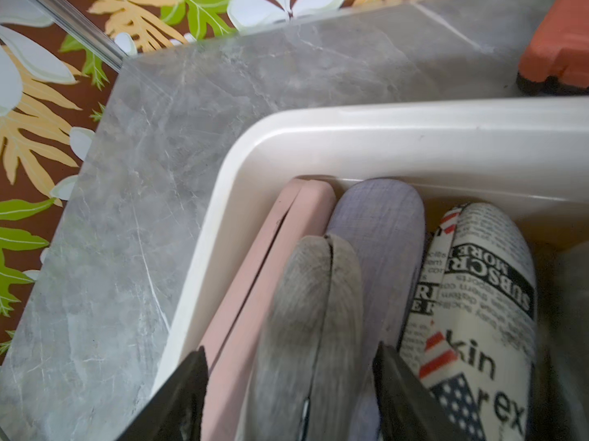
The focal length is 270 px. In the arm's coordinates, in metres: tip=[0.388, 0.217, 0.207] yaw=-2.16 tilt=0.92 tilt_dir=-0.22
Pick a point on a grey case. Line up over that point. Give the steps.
Grey case: at (308, 305)
Where the gripper would land: (287, 365)
Error right in the image ≈ 0.008 m
Error up in the image ≈ 0.020 m
Image right, in the arm's axes = (cos(yaw), sin(yaw)) = (cos(-2.16), sin(-2.16)) = (-0.556, -0.831)
Image up, in the arm's axes = (-sin(yaw), cos(yaw)) = (0.831, -0.556)
Move = error right * image right + error up * image up = 0.008 * (-0.556, -0.831) + 0.020 * (0.831, -0.556) = (0.012, -0.018) m
New position = tip + move = (0.388, 0.217) + (0.012, -0.018) = (0.400, 0.199) m
Distance to move = sqrt(0.012^2 + (-0.018)^2) = 0.022 m
Lined up before moving (within 0.02 m)? 0.022 >= 0.02, so no
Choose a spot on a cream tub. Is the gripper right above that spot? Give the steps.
Cream tub: at (443, 136)
Where the gripper would land: (287, 365)
Error right in the image ≈ 0.066 m
Error up in the image ≈ 0.085 m
Image right, in the arm's axes = (cos(yaw), sin(yaw)) = (cos(-2.16), sin(-2.16)) = (-0.556, -0.831)
Image up, in the arm's axes = (-sin(yaw), cos(yaw)) = (0.831, -0.556)
Move = error right * image right + error up * image up = 0.066 * (-0.556, -0.831) + 0.085 * (0.831, -0.556) = (0.034, -0.102) m
New position = tip + move = (0.388, 0.217) + (0.034, -0.102) = (0.422, 0.115) m
Distance to move = sqrt(0.034^2 + (-0.102)^2) = 0.108 m
Lined up (within 0.02 m)? 0.108 >= 0.02, so no
